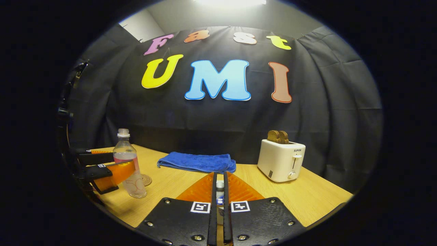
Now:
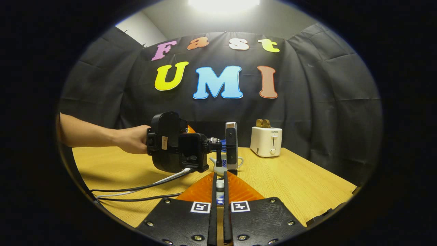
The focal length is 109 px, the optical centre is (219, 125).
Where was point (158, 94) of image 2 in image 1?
[143, 93]
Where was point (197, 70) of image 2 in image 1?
[193, 64]
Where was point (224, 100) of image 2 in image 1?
[225, 102]
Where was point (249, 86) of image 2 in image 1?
[258, 85]
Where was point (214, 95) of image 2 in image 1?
[213, 95]
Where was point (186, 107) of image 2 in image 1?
[176, 109]
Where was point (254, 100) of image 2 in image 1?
[263, 104]
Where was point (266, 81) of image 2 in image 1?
[279, 81]
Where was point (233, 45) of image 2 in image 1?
[238, 38]
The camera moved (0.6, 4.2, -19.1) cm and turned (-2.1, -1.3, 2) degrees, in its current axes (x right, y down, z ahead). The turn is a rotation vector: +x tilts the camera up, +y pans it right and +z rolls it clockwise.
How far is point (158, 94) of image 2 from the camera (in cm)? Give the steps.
Match in image 1: (143, 93)
Lens distortion: too large to triangulate
Depth ≈ 76.4 cm
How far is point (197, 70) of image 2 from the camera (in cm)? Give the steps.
Match in image 1: (193, 64)
Lens distortion: too large to triangulate
Depth ≈ 75.1 cm
